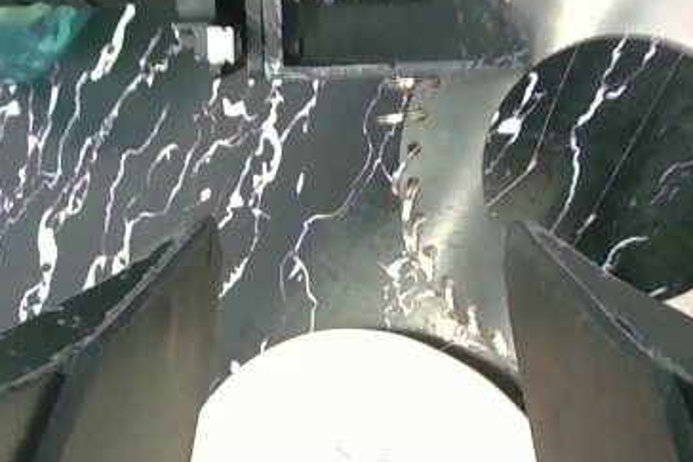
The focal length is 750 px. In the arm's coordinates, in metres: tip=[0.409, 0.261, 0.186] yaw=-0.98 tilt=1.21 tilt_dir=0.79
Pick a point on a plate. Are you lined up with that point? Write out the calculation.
Plate: at (358, 461)
Going straight down, the gripper lands at: (572, 296)
Gap right in the image ≈ -0.094 m
Gap up in the image ≈ -0.065 m
Image right, in the arm's axes = (cos(yaw), sin(yaw)) = (cos(-0.98), sin(-0.98)) = (0.557, -0.830)
Image up, in the arm's axes = (-sin(yaw), cos(yaw)) = (0.830, 0.557)
Move = gap right × image right + gap up × image up = -0.094 × (0.557, -0.830) + (-0.065) × (0.830, 0.557) = (-0.106, 0.042) m
Goal = tip + move = (0.409, 0.261) + (-0.106, 0.042) = (0.303, 0.303) m
Distance to move = √((-0.106)² + 0.042²) = 0.114 m
Lined up (within 0.02 m)? 0.114 ≥ 0.02, so no
